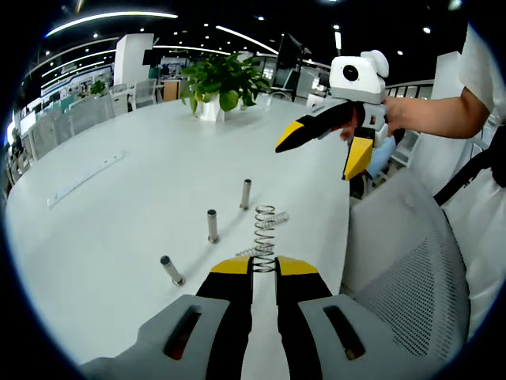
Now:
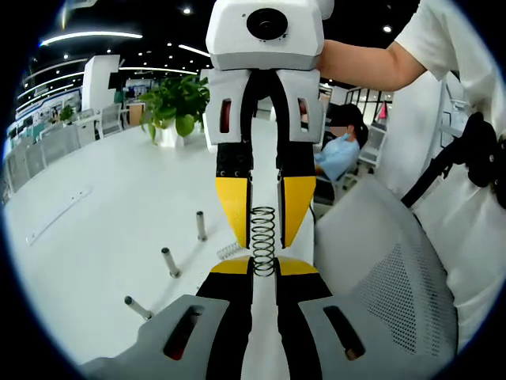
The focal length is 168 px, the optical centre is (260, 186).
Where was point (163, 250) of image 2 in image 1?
[209, 212]
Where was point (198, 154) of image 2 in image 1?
[240, 129]
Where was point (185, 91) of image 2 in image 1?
[231, 67]
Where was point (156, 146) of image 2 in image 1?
[196, 118]
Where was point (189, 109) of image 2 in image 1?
[233, 85]
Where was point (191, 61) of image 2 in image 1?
[228, 42]
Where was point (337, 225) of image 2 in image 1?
[371, 212]
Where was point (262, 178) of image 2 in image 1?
[303, 159]
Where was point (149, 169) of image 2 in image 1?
[190, 139]
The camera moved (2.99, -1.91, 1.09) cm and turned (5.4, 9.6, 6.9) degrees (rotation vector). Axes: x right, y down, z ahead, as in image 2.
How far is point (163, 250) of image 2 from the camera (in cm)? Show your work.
Same point in image 1: (209, 212)
Lens distortion: too large to triangulate
Depth ≈ 16.9 cm
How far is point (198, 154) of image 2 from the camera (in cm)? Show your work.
Same point in image 1: (240, 129)
Lens distortion: small
Without the rotation = (240, 129) rotated by (-5.4, -9.6, -6.9) degrees = (206, 149)
Disparity in x = 206 - 198 = 8 px, too small to triangulate
Depth ≈ 58.8 cm
